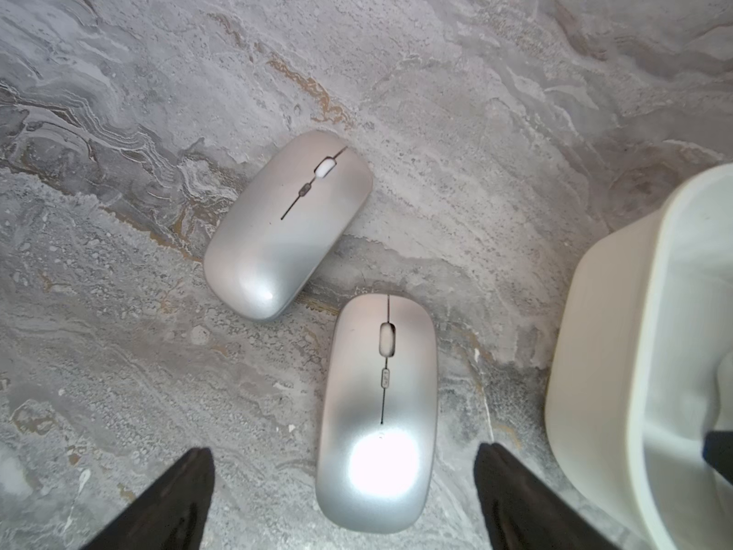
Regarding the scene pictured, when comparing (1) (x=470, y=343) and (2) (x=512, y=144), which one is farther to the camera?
(2) (x=512, y=144)

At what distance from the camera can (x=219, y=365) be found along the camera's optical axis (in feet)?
0.53

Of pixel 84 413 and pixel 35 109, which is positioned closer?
pixel 84 413

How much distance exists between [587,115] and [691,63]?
91 mm

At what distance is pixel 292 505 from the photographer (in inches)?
6.09

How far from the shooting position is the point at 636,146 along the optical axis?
0.22 metres

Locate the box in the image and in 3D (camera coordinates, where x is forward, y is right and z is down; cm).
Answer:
(602, 380), at (12.6, 9.2, 3.9)

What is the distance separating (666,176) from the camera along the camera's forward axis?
217mm

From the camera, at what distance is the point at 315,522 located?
6.08 inches

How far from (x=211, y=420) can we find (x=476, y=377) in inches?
5.79

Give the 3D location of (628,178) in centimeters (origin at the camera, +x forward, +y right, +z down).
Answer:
(21.4, 16.8, -5.8)

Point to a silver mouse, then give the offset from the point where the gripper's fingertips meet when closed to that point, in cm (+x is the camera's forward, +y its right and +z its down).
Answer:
(379, 409), offset (5.4, 1.2, 0.8)

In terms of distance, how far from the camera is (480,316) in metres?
0.18

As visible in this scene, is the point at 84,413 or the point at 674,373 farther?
the point at 674,373

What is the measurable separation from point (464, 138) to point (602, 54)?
121 millimetres

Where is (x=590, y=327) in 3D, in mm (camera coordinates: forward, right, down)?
(144, 99, 22)

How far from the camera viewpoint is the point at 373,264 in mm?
184

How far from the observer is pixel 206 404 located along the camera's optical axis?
0.520 ft

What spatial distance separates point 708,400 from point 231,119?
32.1 cm
